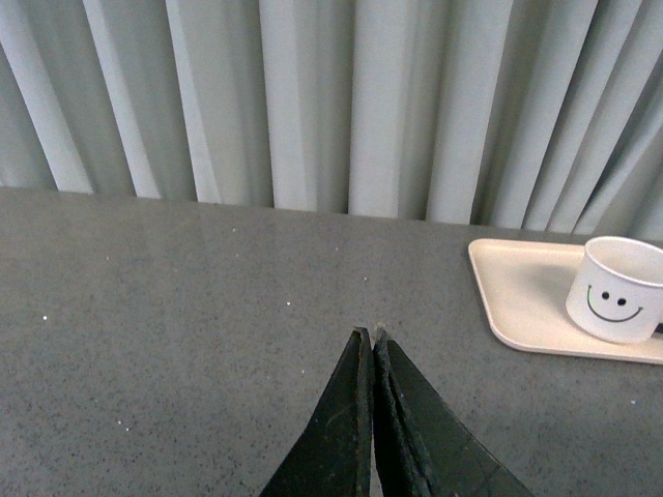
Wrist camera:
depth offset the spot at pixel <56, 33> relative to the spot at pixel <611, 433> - 0.256 m.
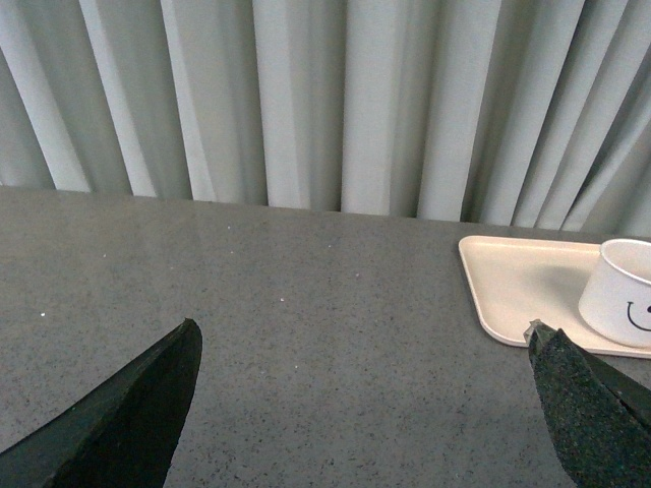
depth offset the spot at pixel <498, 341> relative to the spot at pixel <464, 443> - 0.103 m.
